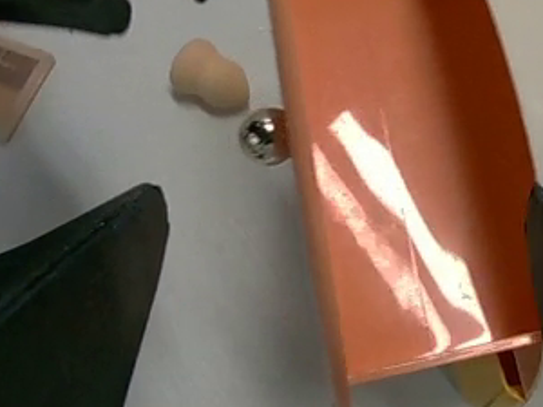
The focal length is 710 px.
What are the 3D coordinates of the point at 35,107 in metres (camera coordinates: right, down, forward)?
(-0.162, -0.068, 0.513)

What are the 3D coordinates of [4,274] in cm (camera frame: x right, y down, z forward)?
(-3.6, 0.9, 10.4)

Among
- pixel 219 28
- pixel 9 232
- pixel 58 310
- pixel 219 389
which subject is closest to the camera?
pixel 58 310

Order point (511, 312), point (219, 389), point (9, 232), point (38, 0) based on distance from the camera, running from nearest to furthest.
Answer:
1. point (38, 0)
2. point (511, 312)
3. point (219, 389)
4. point (9, 232)

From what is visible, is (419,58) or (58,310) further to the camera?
(419,58)

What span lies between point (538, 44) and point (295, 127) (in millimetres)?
89

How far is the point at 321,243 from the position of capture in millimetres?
235

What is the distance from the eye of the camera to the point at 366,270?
0.929 ft

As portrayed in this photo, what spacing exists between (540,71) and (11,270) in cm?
18.5

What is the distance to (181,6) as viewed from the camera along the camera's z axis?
1.749 ft

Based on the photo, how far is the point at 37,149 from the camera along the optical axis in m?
0.504

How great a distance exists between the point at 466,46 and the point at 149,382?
280 millimetres

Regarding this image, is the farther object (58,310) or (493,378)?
(493,378)

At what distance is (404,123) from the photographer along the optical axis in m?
0.305

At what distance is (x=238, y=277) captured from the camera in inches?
18.54

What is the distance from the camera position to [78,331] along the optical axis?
11.7cm

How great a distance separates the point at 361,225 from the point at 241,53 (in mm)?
265

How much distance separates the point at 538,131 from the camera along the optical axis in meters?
0.225

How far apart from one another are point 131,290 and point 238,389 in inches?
12.82

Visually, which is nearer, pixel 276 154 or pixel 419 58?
pixel 276 154

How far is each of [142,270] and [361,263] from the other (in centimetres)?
15.0

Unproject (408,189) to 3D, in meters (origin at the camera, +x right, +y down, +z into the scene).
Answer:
(0.057, -0.006, 0.295)

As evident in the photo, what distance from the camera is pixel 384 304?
278 millimetres
